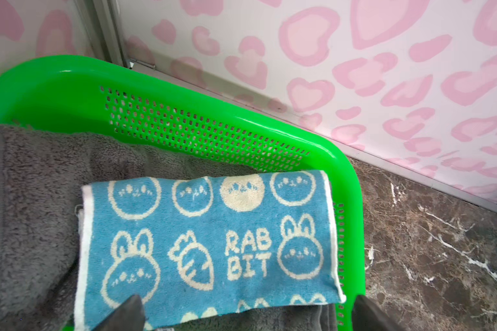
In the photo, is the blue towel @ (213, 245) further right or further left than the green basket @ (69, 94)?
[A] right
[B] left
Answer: A
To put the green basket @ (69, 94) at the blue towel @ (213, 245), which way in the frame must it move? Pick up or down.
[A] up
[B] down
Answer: B
